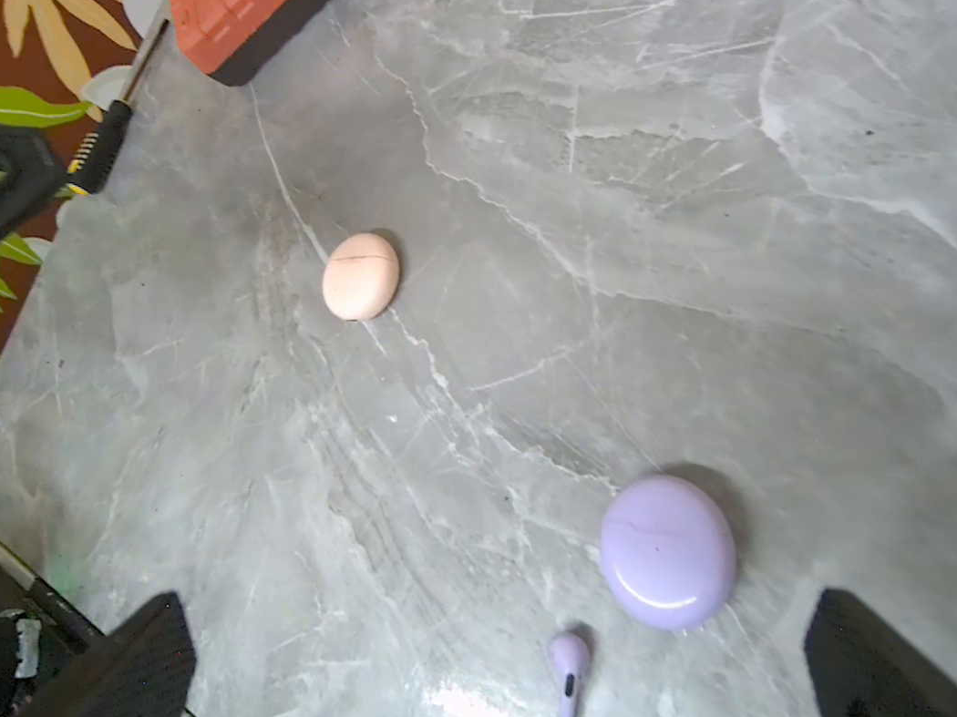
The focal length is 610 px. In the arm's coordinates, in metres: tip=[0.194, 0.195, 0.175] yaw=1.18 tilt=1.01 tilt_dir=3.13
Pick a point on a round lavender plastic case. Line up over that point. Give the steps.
Round lavender plastic case: at (665, 526)
Where the gripper would land: (711, 612)
Error right in the picture ≈ -0.012 m
Error up in the picture ≈ 0.026 m
Picture right, in the arm's axes = (cos(yaw), sin(yaw)) = (cos(1.18), sin(1.18)) = (0.381, 0.925)
Picture up, in the arm's axes = (-sin(yaw), cos(yaw)) = (-0.925, 0.381)
Move = error right · picture right + error up · picture up = -0.012 · (0.381, 0.925) + 0.026 · (-0.925, 0.381) = (-0.029, -0.001) m
Goal = tip + move = (0.194, 0.195) + (-0.029, -0.001) = (0.165, 0.194) m
Distance to move = √((-0.029)² + (-0.001)²) = 0.029 m
Lined up to begin with (within 0.02 m)? 0.029 ≥ 0.02, so no
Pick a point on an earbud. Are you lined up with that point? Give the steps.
Earbud: at (568, 651)
Where the gripper would land: (711, 612)
Error right in the picture ≈ -0.057 m
Error up in the picture ≈ -0.014 m
Picture right, in the arm's axes = (cos(yaw), sin(yaw)) = (cos(1.18), sin(1.18)) = (0.381, 0.925)
Picture up, in the arm's axes = (-sin(yaw), cos(yaw)) = (-0.925, 0.381)
Move = error right · picture right + error up · picture up = -0.057 · (0.381, 0.925) + (-0.014) · (-0.925, 0.381) = (-0.009, -0.058) m
Goal = tip + move = (0.194, 0.195) + (-0.009, -0.058) = (0.185, 0.137) m
Distance to move = √((-0.009)² + (-0.058)²) = 0.059 m
Lined up (within 0.02 m)? 0.059 ≥ 0.02, so no
